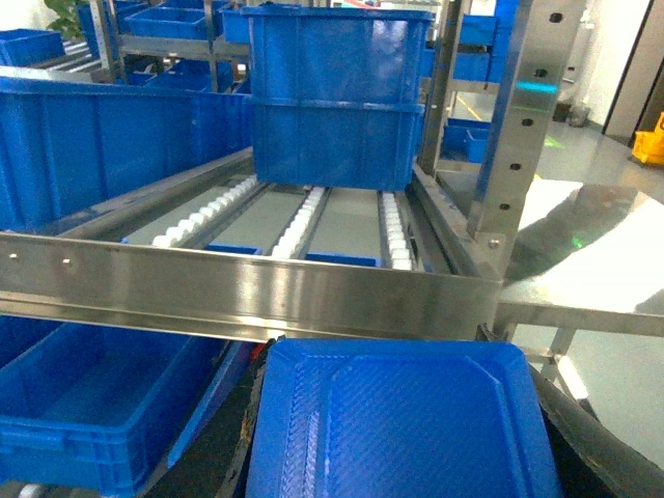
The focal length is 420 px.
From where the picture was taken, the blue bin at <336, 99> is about 82 cm away.
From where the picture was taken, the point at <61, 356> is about 96 cm away.
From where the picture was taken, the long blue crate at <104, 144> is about 58 cm away.
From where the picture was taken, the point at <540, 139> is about 46 cm away.
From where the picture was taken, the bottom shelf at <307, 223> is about 68 cm away.
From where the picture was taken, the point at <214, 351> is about 108 cm away.
